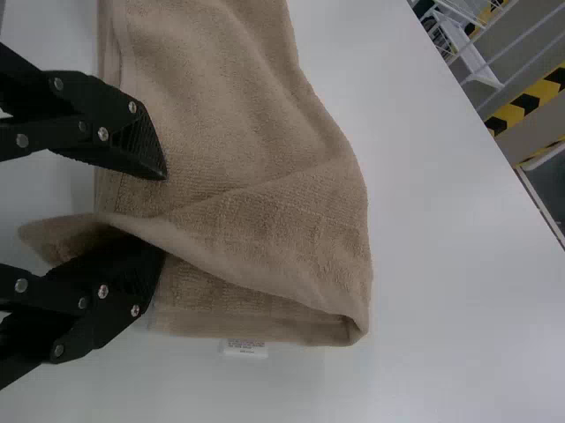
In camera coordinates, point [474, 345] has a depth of 287 mm.
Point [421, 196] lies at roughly 361 mm from the camera.
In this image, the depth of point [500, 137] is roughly 2153 mm.
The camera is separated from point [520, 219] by 439 mm.
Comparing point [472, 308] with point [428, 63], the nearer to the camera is point [472, 308].
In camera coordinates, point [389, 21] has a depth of 572 mm.
